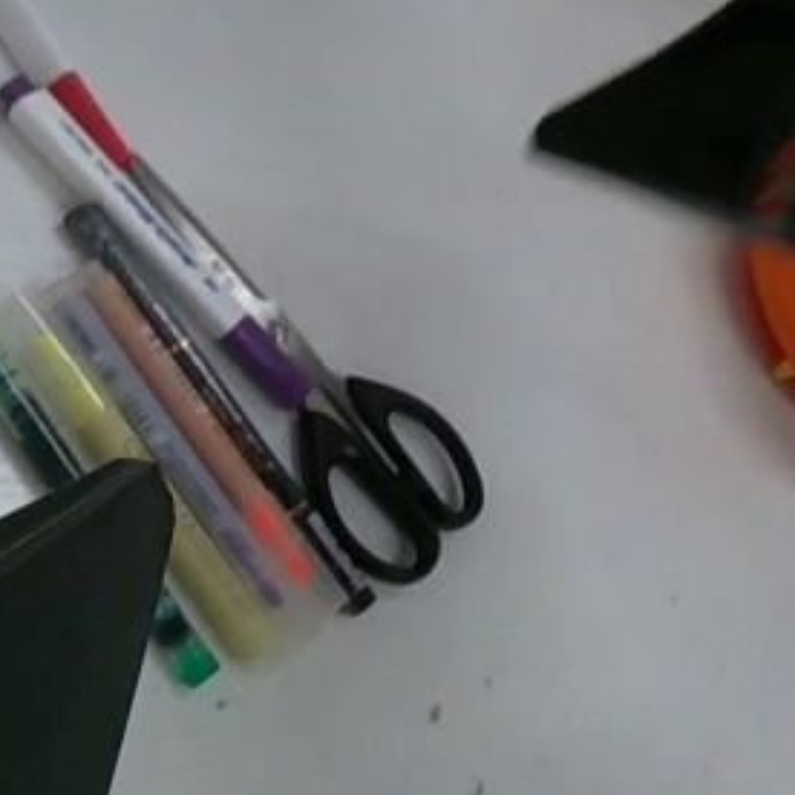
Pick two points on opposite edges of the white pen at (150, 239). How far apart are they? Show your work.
True size: about 12.2 cm
Endpoints: (9, 84), (302, 406)
Size in pixels = sqrt((302 - 9)^2 + (406 - 84)^2) = 435 px
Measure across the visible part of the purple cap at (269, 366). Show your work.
True size: about 3.0 cm
Endpoints: (236, 329), (303, 404)
Size in pixels = sqrt((303 - 236)^2 + (404 - 329)^2) = 101 px
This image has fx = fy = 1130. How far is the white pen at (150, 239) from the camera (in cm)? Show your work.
Depth = focal length * true size / size in pixels = 1130 * 12.2 / 435 = 31.7 cm
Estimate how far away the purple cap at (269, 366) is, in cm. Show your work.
Depth = focal length * true size / size in pixels = 1130 * 3.0 / 101 = 33.6 cm
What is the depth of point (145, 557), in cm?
14.0
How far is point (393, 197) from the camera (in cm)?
41.7
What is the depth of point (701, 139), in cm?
30.9
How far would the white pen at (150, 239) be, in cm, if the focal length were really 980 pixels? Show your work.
Depth = focal length * true size / size in pixels = 980 * 12.2 / 435 = 27.5 cm
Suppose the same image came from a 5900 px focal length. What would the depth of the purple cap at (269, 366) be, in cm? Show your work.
Depth = focal length * true size / size in pixels = 5900 * 3.0 / 101 = 175.2 cm
